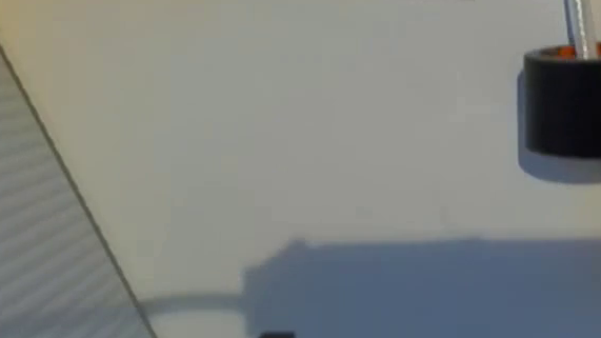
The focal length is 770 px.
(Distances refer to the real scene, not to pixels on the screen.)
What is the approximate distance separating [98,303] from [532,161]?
0.557 ft

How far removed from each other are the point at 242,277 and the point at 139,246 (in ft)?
0.147

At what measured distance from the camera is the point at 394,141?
0.264 metres

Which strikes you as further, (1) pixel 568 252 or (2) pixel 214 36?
(2) pixel 214 36

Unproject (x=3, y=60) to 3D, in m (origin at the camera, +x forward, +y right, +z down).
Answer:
(0.307, -0.111, -0.040)

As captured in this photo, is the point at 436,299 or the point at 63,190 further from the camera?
the point at 63,190

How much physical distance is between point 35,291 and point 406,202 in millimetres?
133

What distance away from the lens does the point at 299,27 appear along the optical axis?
0.265 metres

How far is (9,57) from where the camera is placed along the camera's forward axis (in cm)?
30.7

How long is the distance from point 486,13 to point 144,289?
0.564ft

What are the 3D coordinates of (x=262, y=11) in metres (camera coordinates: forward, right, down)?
(0.268, -0.012, -0.052)

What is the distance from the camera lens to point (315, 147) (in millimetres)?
275

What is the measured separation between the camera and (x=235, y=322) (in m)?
0.306

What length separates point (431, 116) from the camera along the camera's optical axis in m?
0.257

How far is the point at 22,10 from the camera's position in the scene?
30.0cm

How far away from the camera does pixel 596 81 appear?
0.206 m

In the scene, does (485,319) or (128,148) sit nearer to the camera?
(485,319)

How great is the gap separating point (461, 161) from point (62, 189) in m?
0.153

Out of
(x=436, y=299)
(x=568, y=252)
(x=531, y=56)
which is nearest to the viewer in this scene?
(x=531, y=56)

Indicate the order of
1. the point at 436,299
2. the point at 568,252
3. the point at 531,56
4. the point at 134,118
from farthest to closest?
the point at 134,118 → the point at 436,299 → the point at 568,252 → the point at 531,56

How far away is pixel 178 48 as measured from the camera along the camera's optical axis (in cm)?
28.3

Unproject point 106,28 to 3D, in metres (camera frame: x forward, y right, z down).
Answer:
(0.290, -0.069, -0.049)

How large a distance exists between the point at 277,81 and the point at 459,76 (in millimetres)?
63
